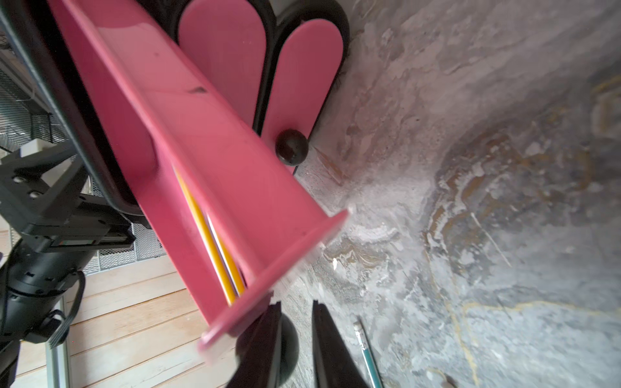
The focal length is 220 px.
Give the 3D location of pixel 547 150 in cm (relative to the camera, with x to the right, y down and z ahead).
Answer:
(9.8, -1.5, 8.5)

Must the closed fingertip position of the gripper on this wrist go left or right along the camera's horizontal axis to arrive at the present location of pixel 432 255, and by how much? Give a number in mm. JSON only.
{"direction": "right", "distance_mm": 82}

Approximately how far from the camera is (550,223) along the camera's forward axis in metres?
0.087

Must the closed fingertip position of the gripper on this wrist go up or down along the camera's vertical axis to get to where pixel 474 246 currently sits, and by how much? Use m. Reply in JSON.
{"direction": "up", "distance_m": 0.024}

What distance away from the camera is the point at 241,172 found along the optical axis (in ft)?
0.236

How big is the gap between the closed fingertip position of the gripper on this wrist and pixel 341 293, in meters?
0.143

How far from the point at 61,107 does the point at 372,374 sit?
6.68 inches

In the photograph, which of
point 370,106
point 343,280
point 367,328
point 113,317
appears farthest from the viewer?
point 113,317

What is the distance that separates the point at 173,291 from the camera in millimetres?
619

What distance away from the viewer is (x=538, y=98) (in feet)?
0.280

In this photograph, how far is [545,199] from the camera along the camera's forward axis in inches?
3.45

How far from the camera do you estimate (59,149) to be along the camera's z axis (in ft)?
0.603

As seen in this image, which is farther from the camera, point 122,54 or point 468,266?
point 468,266

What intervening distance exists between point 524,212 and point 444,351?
3.66 inches

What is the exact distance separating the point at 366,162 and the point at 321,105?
0.057 meters

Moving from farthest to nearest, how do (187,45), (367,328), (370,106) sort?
(367,328)
(370,106)
(187,45)

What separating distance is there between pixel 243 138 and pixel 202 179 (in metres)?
0.020

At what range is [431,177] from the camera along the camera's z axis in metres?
0.126

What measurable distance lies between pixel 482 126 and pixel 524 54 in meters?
0.028

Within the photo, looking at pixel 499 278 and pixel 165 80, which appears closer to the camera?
pixel 165 80

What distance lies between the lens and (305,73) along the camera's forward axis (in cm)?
14.6

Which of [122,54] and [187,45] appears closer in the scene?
[122,54]

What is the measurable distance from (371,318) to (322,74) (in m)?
0.189

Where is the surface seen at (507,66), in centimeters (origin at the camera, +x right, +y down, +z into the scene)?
(8.9, -4.9, 9.1)

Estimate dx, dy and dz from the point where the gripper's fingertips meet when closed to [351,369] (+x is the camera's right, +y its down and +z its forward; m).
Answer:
(0.013, -0.008, -0.039)

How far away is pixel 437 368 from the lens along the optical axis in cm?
13.9

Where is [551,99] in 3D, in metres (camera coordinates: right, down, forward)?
(0.097, -0.032, 0.082)
